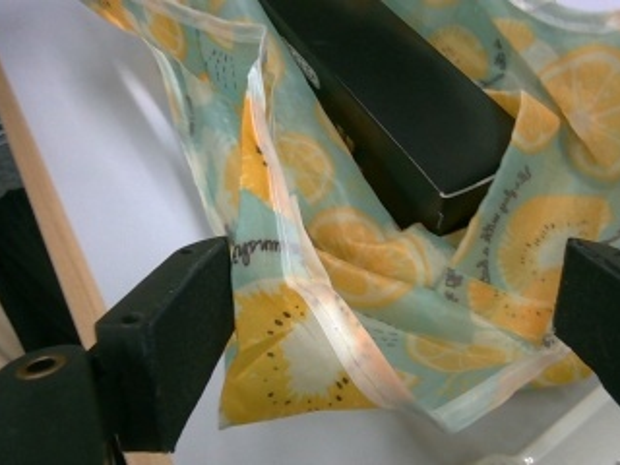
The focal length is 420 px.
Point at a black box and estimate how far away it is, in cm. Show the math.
Location: (394, 107)
Edge pixels: (339, 127), (445, 60)
Size in the image = sqrt((445 - 339)**2 + (127 - 60)**2) = 125 px
Physical size ~ 5.3 cm
Distance from the camera = focal length * physical size / size in the image = 420 * 5.3 / 125 = 17.8 cm
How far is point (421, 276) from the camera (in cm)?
15.3
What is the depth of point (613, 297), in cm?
7.8
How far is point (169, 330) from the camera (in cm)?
6.7
